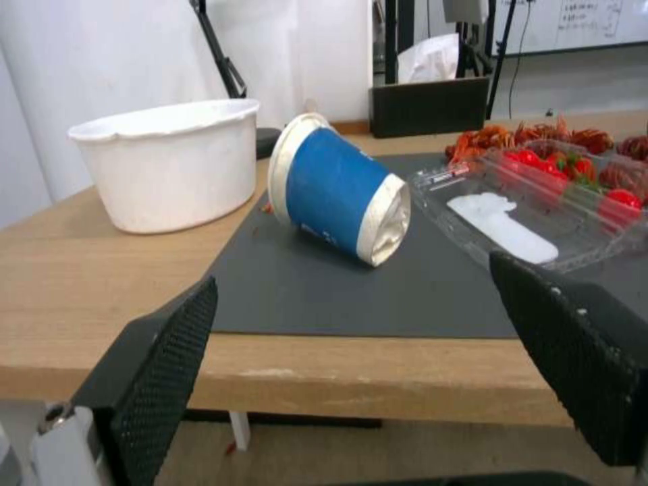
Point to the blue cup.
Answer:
(338, 193)

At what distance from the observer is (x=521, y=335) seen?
10.3 cm

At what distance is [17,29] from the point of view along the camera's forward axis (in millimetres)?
772

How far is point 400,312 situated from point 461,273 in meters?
0.066

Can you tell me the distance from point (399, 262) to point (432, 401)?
113 mm

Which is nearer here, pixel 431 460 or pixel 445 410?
pixel 445 410

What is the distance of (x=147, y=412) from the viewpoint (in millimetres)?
75

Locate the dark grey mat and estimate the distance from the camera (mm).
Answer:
(317, 298), 251 mm

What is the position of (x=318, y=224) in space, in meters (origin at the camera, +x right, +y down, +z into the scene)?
(-0.002, -0.015, 0.288)

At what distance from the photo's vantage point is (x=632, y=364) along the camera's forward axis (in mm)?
64

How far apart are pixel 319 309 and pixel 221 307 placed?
7.7 cm

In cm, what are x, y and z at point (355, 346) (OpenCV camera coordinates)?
(2.2, 4.7, 20.8)

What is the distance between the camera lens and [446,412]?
0.597 feet

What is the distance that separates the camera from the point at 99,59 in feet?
2.558

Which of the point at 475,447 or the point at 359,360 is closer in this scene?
the point at 359,360

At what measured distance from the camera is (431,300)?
235mm

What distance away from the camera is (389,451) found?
1002 millimetres

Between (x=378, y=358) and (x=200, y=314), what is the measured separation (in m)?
0.125

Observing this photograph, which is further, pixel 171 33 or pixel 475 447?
pixel 475 447
